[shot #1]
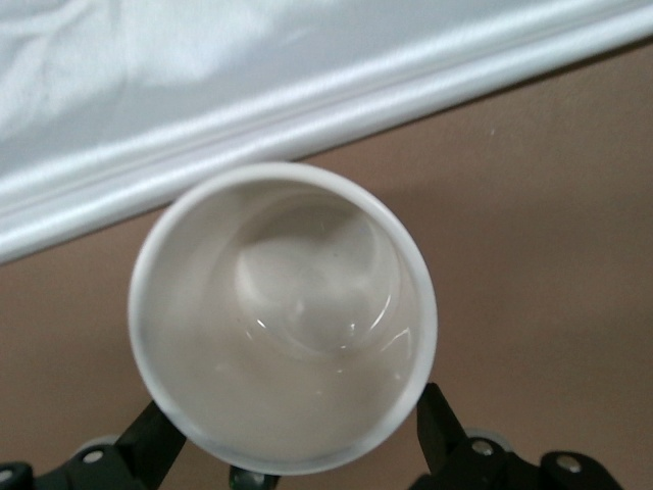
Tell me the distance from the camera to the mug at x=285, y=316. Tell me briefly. I'd say 188mm.
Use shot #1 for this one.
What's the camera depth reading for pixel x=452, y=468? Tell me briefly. 95mm, roughly.
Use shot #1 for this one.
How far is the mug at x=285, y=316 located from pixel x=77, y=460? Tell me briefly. Just about 100mm.
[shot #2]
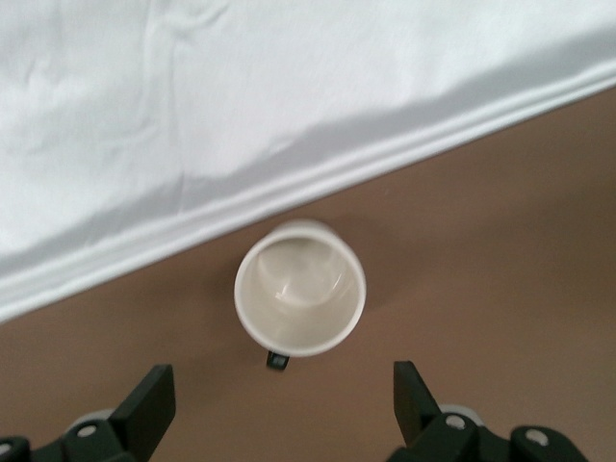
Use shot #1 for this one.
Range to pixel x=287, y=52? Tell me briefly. It's 185mm away.
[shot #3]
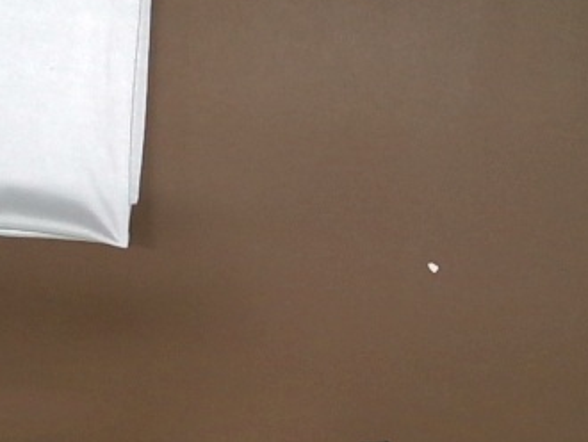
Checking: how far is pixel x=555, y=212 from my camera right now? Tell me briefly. 666mm from the camera.
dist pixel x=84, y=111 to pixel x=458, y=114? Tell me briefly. roughly 336mm
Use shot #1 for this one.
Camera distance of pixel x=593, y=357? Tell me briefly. I'd say 185mm.
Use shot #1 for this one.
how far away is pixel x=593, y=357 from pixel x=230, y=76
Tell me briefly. Approximately 219mm.
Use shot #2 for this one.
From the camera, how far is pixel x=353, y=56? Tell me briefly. 316mm from the camera.
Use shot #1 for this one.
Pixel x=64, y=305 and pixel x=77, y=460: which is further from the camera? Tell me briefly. Pixel x=64, y=305 is more distant.
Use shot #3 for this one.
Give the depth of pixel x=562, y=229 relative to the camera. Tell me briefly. Maybe 669mm.
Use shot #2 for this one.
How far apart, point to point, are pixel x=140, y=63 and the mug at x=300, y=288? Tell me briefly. 240mm
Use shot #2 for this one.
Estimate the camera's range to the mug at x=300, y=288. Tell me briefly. It's roughly 337mm from the lens.
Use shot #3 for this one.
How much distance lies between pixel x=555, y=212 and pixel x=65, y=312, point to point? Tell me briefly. The distance is about 464mm.
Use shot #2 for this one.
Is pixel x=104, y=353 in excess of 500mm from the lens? No
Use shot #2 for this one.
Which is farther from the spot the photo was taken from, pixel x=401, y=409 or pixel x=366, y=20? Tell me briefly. Pixel x=366, y=20 sits farther back.
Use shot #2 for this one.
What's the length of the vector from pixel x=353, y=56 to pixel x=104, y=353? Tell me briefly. Approximately 365mm.
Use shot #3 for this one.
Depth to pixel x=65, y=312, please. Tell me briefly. Maybe 634mm.
